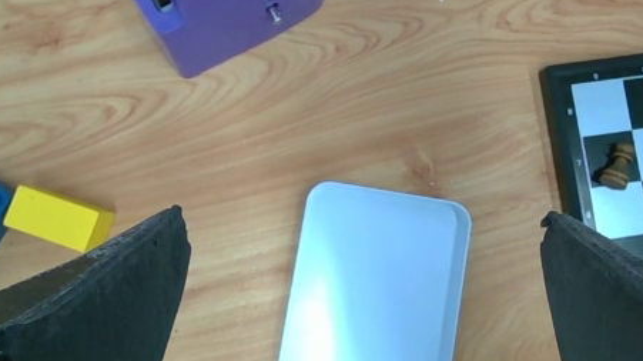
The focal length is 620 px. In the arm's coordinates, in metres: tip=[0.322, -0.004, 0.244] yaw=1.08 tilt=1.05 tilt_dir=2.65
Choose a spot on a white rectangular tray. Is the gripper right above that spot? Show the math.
White rectangular tray: pixel (382, 253)
Where the gripper would land: (365, 239)
Gap right in the picture ≈ 0.011 m
Gap up in the picture ≈ -0.008 m
Picture right, in the arm's axes = (cos(yaw), sin(yaw)) = (cos(1.08), sin(1.08)) = (0.471, 0.882)
Picture up, in the arm's axes = (-sin(yaw), cos(yaw)) = (-0.882, 0.471)
Move = gap right × picture right + gap up × picture up = 0.011 × (0.471, 0.882) + (-0.008) × (-0.882, 0.471) = (0.012, 0.006) m
Goal = tip + move = (0.322, -0.004) + (0.012, 0.006) = (0.334, 0.002) m
Distance to move = √(0.012² + 0.006²) = 0.013 m
Lined up (within 0.02 m)? 0.013 < 0.02, so yes
